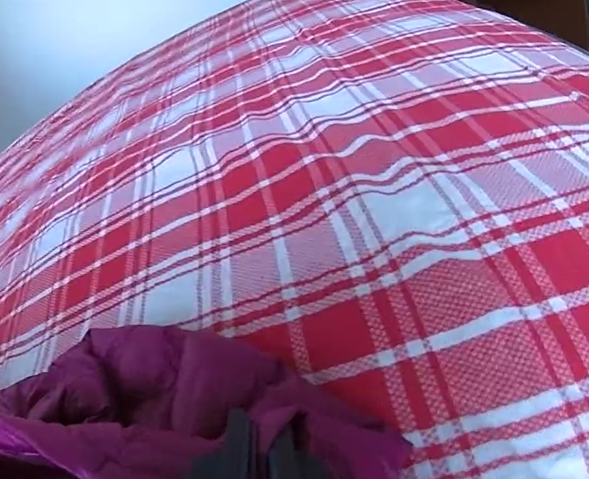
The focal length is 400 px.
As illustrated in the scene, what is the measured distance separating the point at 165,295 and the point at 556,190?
10.08 inches

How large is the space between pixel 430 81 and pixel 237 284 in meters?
0.243

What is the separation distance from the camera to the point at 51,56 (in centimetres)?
168.6

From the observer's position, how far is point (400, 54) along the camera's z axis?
0.382 m

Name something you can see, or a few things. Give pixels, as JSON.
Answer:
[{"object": "magenta padded jacket", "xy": [17, 464]}]

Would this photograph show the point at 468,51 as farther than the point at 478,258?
Yes

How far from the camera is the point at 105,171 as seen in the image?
1.444 feet

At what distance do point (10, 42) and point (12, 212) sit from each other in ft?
5.769

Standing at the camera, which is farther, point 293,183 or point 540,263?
point 293,183

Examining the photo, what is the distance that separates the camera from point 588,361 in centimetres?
12.8

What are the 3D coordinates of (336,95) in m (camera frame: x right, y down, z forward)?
(0.040, -0.134, 0.355)

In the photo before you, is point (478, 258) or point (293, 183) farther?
point (293, 183)

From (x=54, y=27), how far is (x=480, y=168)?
2.188 metres

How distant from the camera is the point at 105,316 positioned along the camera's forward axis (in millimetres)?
271

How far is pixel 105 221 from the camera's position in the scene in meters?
0.361

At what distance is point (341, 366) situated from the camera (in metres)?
0.174

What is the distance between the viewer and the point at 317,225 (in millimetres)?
245

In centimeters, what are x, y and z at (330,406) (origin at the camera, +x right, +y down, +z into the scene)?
(1.5, 6.5, 14.8)
